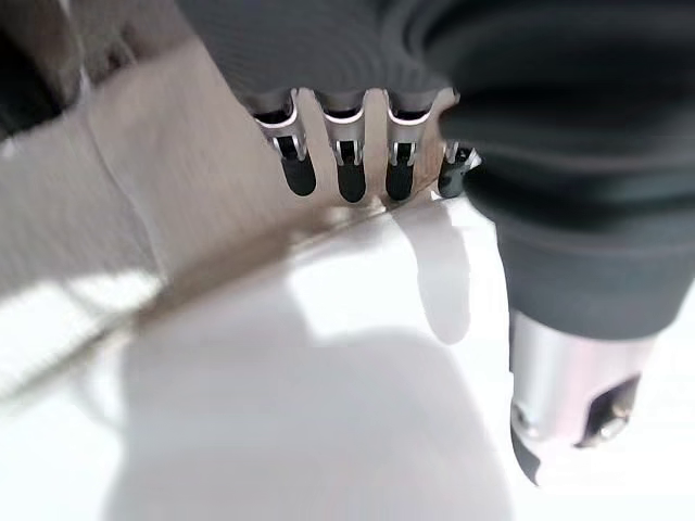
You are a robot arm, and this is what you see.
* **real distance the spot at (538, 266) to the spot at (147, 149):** 307 millimetres
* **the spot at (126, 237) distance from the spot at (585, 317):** 300 millimetres
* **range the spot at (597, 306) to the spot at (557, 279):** 13 millimetres
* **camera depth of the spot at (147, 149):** 274 millimetres
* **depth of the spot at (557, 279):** 70 millimetres
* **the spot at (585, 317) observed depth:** 77 millimetres
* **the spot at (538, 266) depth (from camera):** 71 millimetres
